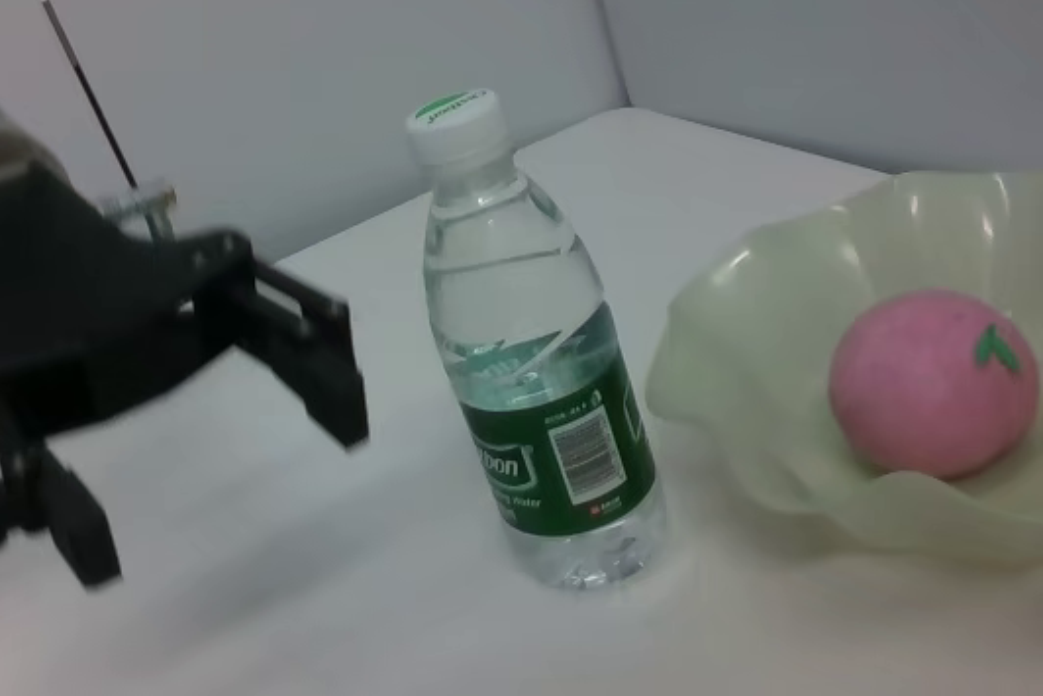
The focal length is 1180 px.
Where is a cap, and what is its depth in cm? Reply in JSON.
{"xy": [457, 128], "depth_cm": 35.5}
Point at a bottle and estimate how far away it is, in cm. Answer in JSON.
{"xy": [522, 324], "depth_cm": 37.4}
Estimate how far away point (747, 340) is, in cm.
47.2
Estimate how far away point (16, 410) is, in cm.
30.1
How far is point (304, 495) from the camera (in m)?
0.54
